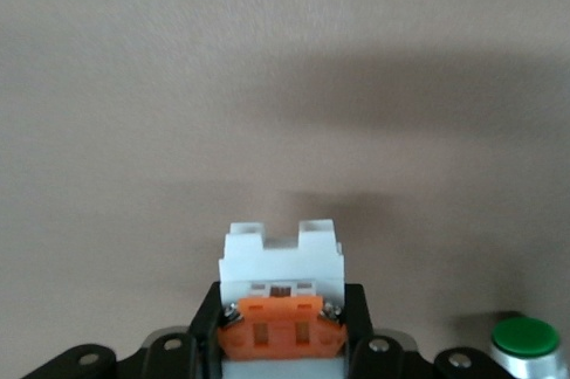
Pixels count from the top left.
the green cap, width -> 1.0 inches.
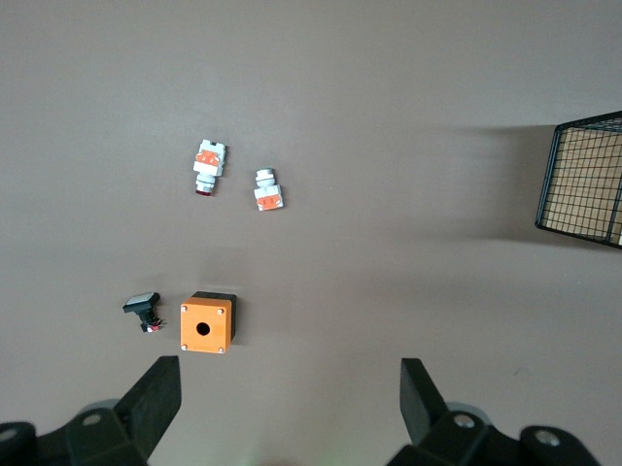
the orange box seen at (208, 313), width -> 3.2 inches.
